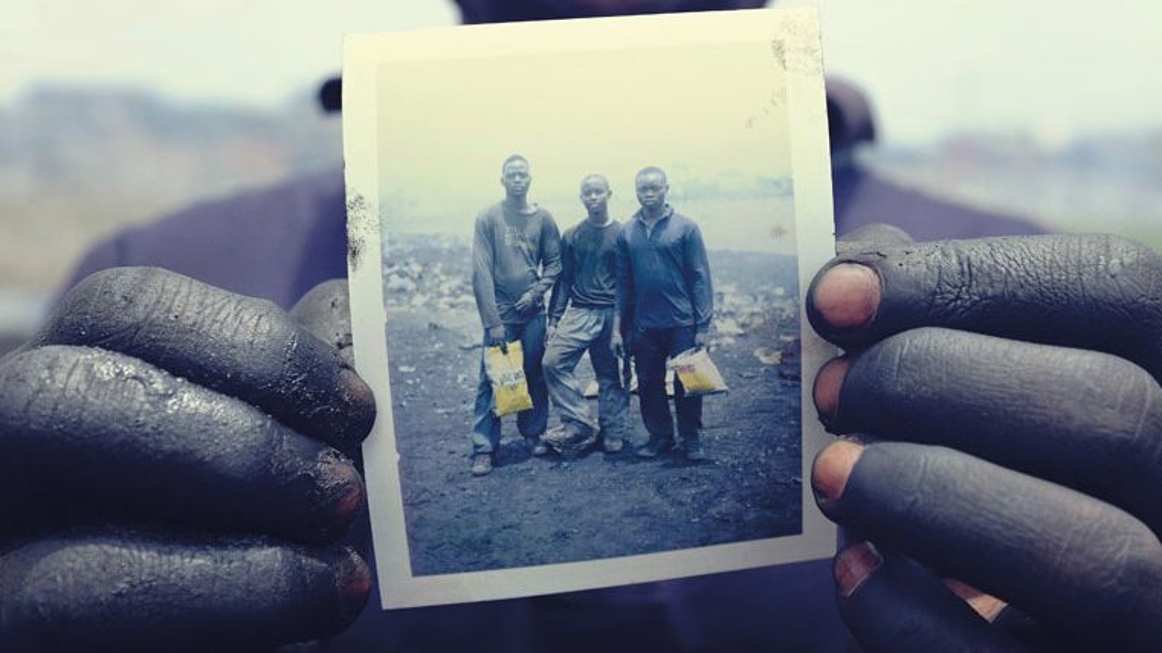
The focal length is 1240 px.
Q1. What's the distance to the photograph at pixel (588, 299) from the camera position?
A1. Approx. 22.2 centimetres

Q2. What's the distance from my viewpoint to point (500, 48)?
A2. Approx. 22.5 centimetres

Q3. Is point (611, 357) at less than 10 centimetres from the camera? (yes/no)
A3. No

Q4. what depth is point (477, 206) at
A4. Approx. 22.1 centimetres

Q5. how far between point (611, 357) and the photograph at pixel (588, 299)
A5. Approx. 1.2 centimetres

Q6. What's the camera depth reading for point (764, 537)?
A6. Approx. 23.1 centimetres

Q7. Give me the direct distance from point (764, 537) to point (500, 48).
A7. Approx. 10.3 centimetres

